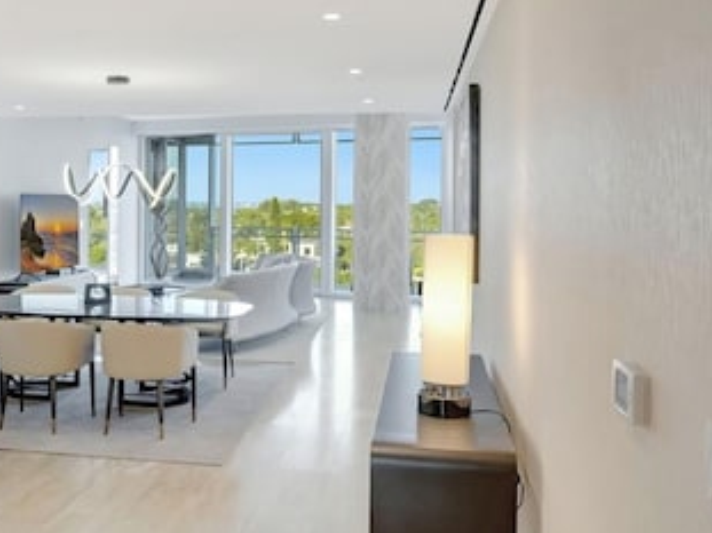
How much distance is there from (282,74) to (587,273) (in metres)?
5.25

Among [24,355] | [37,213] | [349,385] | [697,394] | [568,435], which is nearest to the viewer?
[697,394]

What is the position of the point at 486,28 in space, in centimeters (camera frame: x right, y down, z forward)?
(72, -134, 457)

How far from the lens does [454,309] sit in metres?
3.05

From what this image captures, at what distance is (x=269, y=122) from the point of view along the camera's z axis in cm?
1236

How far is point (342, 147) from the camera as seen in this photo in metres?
12.4

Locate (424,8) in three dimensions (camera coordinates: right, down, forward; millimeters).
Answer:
(365, -1409, 4372)

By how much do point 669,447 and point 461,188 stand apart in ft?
17.9

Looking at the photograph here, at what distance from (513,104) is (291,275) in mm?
6122

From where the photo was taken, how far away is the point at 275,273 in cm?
863

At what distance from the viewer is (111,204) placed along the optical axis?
12.0 metres

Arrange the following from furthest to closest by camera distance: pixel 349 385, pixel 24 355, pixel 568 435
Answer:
pixel 349 385, pixel 24 355, pixel 568 435

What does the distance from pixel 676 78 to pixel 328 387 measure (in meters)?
5.67

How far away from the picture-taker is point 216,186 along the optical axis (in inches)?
509

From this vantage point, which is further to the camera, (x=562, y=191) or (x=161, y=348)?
(x=161, y=348)

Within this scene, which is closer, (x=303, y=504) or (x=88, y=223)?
(x=303, y=504)

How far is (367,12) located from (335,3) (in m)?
0.31

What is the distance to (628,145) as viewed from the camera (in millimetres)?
1578

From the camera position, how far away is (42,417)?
5544 millimetres

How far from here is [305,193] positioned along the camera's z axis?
12.6 meters

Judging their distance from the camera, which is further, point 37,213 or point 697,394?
point 37,213

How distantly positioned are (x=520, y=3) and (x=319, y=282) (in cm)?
981

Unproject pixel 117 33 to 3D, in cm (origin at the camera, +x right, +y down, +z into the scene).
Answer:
(-152, -149, 492)
